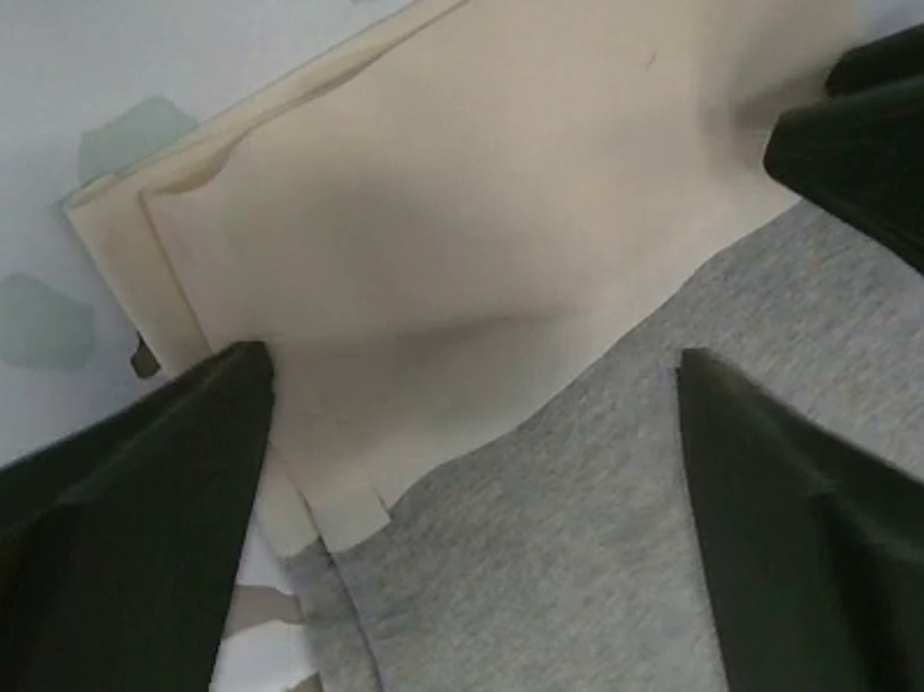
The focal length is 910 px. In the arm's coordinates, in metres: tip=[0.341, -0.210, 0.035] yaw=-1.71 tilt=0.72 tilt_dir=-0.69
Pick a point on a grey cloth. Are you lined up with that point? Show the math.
Grey cloth: at (532, 604)
Going straight down, the gripper lands at: (426, 320)
Gap right in the picture ≈ 0.024 m
Gap up in the picture ≈ -0.071 m
Picture right, in the arm's axes = (cos(yaw), sin(yaw)) = (cos(-1.71), sin(-1.71)) = (-0.139, -0.990)
Picture up, in the arm's axes = (-sin(yaw), cos(yaw)) = (0.990, -0.139)
Move = gap right × picture right + gap up × picture up = 0.024 × (-0.139, -0.990) + (-0.071) × (0.990, -0.139) = (-0.074, -0.014) m
Goal = tip + move = (0.341, -0.210) + (-0.074, -0.014) = (0.267, -0.224) m
Length of the move = √((-0.074)² + (-0.014)²) = 0.075 m
Lined up (within 0.02 m)? 0.075 ≥ 0.02, so no
